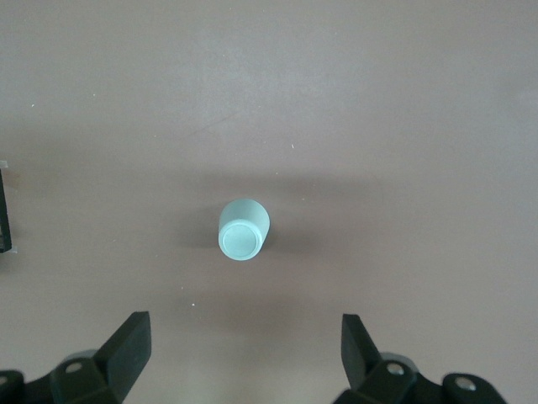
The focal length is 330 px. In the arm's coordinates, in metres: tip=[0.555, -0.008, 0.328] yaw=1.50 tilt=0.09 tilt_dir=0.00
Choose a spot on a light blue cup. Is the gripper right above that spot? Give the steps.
Light blue cup: at (244, 225)
Going straight down, the gripper lands at: (260, 198)
Offset right in the picture ~ -0.019 m
Offset up in the picture ~ -0.019 m
Picture right, in the arm's axes = (cos(yaw), sin(yaw)) = (cos(1.50), sin(1.50)) = (0.071, 0.997)
Picture up, in the arm's axes = (-sin(yaw), cos(yaw)) = (-0.997, 0.071)
Move = offset right * picture right + offset up * picture up = -0.019 * (0.071, 0.997) + (-0.019) * (-0.997, 0.071) = (0.018, -0.020) m
Goal = tip + move = (0.555, -0.008) + (0.018, -0.020) = (0.573, -0.028) m
Length of the move = sqrt(0.018**2 + (-0.020)**2) = 0.027 m
Lined up (within 0.02 m)? 0.027 >= 0.02, so no
